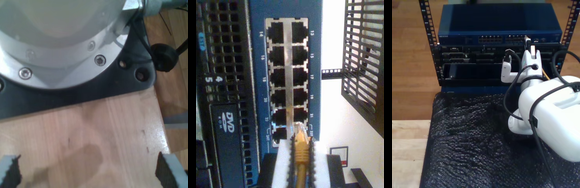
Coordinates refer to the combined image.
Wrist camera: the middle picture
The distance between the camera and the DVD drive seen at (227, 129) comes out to 15 centimeters.
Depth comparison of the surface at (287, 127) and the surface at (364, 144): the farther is the surface at (364, 144).
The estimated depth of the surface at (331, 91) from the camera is 308 centimeters.
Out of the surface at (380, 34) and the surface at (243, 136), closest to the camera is the surface at (243, 136).
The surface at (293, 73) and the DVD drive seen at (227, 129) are 5 centimeters apart.
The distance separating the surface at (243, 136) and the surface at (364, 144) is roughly 379 centimeters.
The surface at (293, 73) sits 16 centimeters from the camera.
